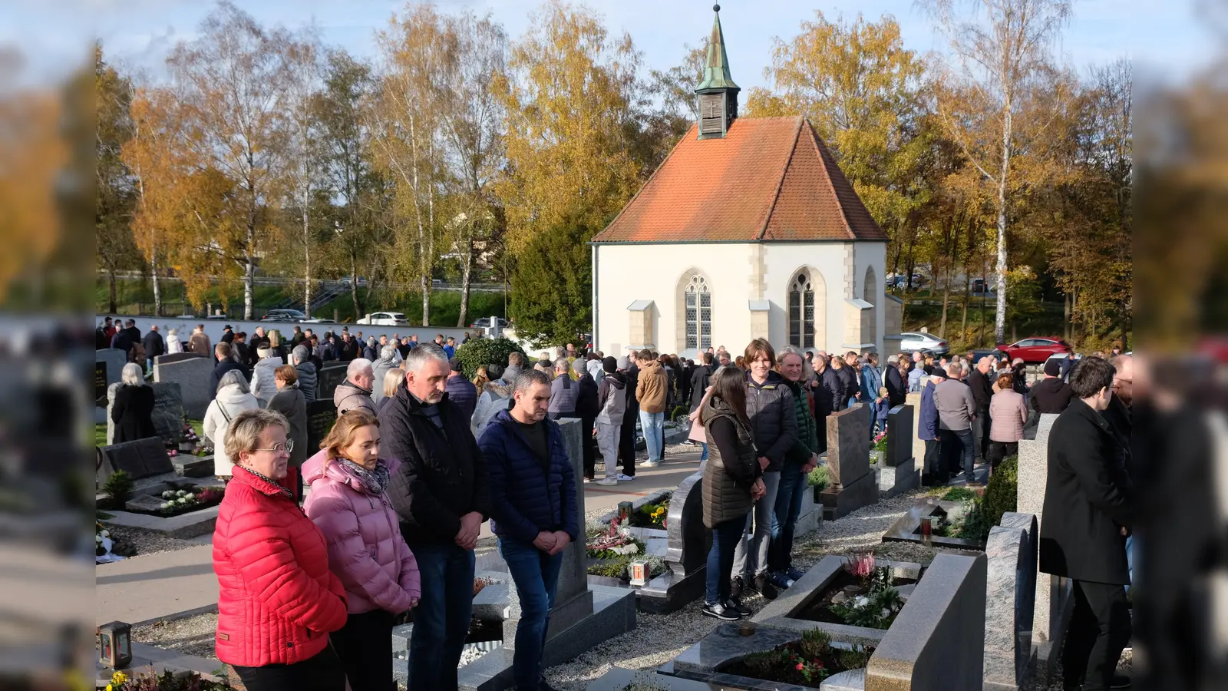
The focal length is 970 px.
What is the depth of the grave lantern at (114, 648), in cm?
587.9
